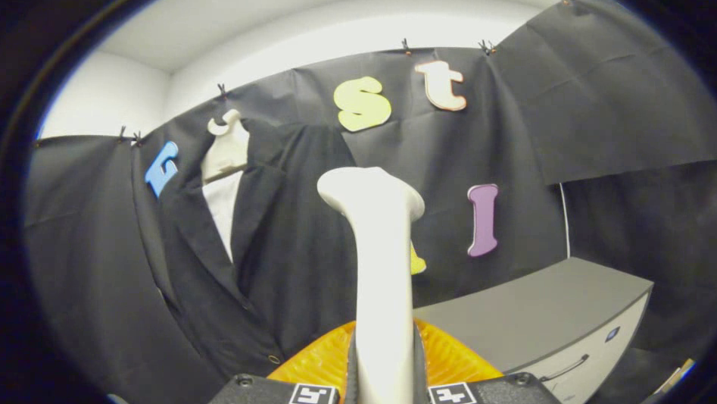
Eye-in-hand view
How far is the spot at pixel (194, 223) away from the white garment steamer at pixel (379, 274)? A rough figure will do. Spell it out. thirty-five centimetres
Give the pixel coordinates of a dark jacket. (260, 251)
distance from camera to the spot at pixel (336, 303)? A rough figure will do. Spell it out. thirty-one centimetres
